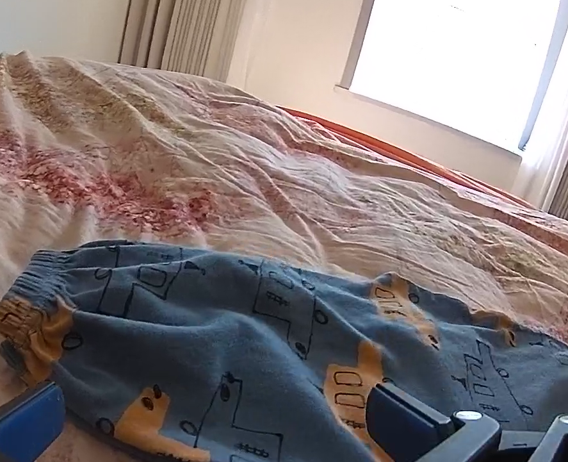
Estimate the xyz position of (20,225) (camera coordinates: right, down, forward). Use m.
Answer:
(-0.183, -0.006, 0.297)

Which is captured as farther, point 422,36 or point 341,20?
point 422,36

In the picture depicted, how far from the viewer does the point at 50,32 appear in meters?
1.83

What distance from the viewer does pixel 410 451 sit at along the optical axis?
111 millimetres

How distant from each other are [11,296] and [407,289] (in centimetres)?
28.7

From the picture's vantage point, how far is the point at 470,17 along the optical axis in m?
3.10

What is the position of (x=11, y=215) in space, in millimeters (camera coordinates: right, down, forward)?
(-191, -14, 296)

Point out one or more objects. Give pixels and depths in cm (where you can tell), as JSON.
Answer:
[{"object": "elastic waistband", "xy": [35, 305], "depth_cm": 19.9}, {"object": "window", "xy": [467, 1]}]

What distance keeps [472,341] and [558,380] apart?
0.08 metres

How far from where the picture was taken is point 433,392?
0.862ft

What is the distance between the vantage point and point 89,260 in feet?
0.82

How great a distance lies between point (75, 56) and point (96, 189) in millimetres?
2122

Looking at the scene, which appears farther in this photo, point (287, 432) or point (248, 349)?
point (248, 349)

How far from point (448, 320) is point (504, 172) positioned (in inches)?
113.10

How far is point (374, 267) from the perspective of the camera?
40.8cm

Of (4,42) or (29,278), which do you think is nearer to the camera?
(29,278)

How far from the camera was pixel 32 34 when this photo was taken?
1694mm

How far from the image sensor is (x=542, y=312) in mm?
451
